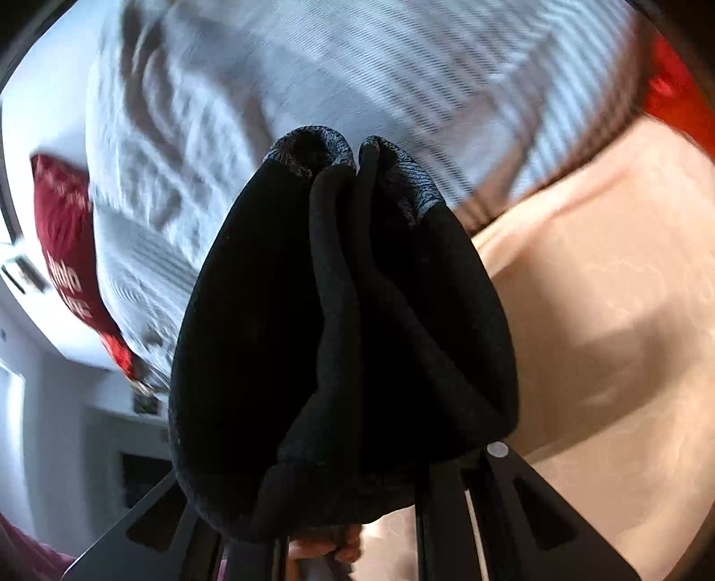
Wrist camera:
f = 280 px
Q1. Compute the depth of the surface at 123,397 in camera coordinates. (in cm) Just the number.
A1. 224.8

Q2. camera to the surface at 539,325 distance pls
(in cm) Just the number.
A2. 18.4

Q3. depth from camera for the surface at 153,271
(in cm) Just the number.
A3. 40.9

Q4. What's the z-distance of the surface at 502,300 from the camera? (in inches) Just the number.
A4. 8.6

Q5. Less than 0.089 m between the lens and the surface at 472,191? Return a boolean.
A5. False

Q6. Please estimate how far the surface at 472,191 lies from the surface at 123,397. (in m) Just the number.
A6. 3.625

